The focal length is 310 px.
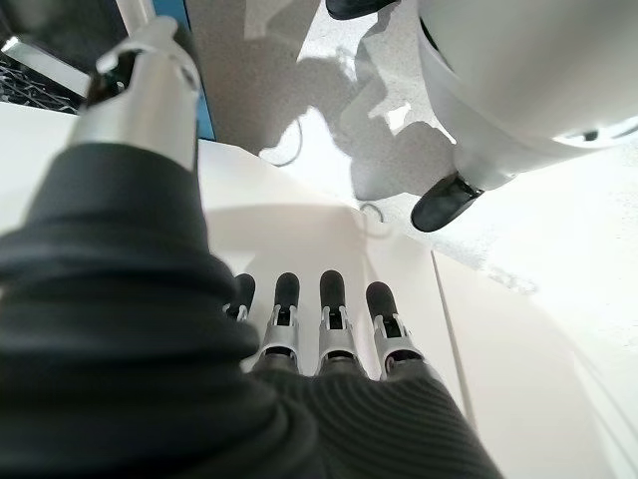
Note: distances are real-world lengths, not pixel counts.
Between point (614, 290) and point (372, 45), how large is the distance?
570 mm

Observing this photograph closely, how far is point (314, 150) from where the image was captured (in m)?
0.602

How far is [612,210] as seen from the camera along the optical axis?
20.50 inches

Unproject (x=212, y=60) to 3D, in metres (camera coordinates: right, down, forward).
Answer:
(-0.176, -0.330, 0.655)

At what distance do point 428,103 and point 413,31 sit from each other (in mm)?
121

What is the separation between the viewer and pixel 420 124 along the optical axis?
53.7 centimetres

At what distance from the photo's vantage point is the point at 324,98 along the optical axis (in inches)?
23.12

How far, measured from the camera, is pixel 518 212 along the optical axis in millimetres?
567

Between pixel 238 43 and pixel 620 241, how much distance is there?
752mm

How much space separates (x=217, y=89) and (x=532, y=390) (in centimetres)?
67.2

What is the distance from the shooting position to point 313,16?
579 millimetres

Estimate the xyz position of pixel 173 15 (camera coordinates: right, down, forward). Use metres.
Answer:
(-0.141, -0.233, 0.365)

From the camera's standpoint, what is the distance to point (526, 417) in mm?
176

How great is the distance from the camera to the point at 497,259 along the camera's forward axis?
1.914 ft

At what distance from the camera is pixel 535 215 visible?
1.834 ft

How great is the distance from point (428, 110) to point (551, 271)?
34.9 centimetres

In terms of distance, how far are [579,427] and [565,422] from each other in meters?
0.010

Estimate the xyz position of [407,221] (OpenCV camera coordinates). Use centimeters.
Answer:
(19.2, 0.0, 55.6)
